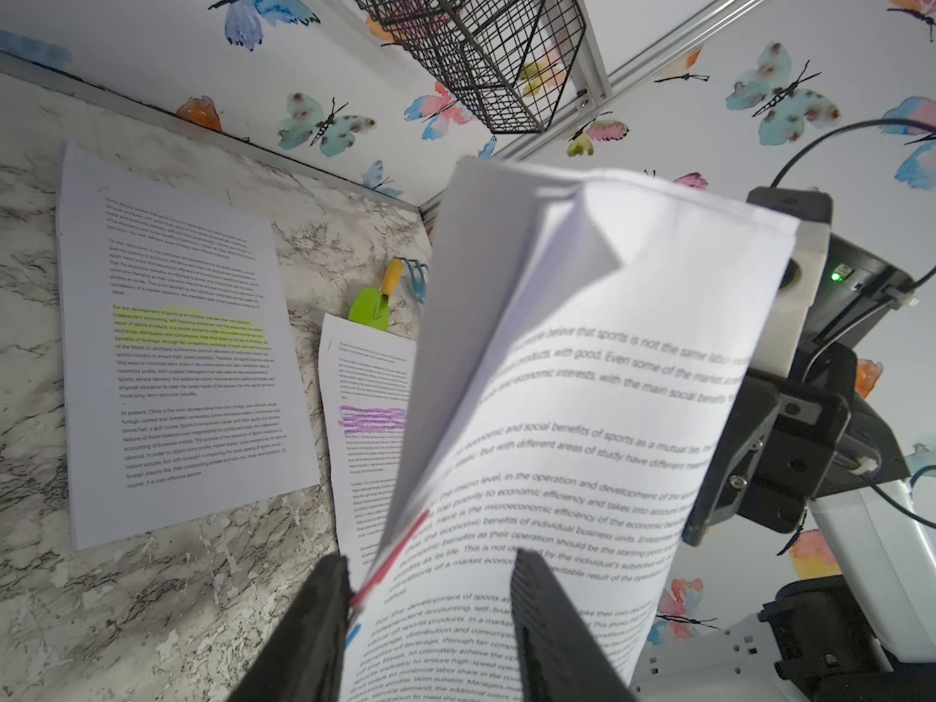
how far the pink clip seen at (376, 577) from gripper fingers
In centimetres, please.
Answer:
2.3 cm
